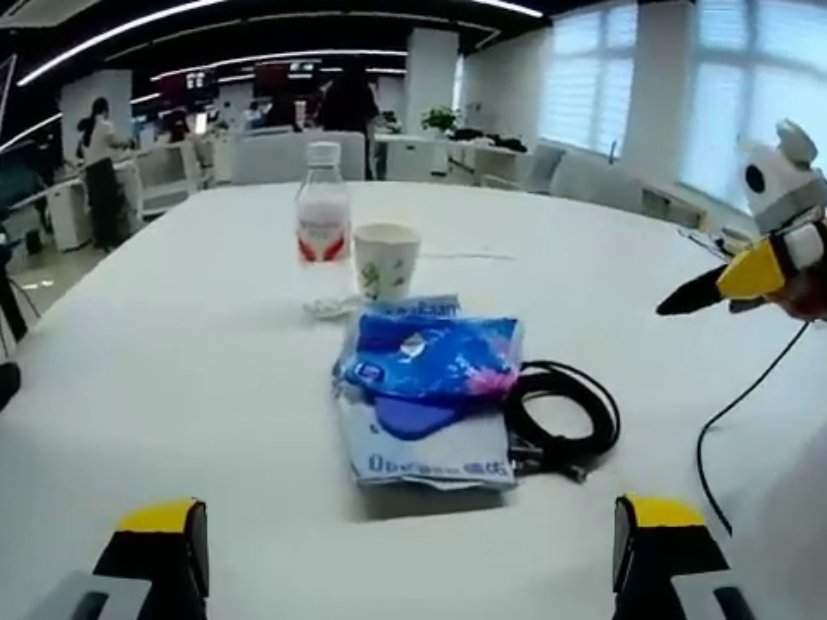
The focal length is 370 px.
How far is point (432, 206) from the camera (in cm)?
80.4
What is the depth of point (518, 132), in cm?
421.5
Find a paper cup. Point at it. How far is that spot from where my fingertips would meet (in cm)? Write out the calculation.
Where the fingertips would meet: pixel (404, 484), depth ≈ 12.4 cm
Paper cup: pixel (387, 247), depth ≈ 34.8 cm
Forward = object depth − fingertip depth = 34.8 − 12.4 = 22.4 cm
Right of the fingertips ≈ -2.0 cm
Down from the fingertips ≈ -14.4 cm
Total distance = √(forward² + right² + down²) = √(22.4² + (-2.0)² + (-14.4)²) = 26.7 cm
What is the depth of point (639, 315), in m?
0.45
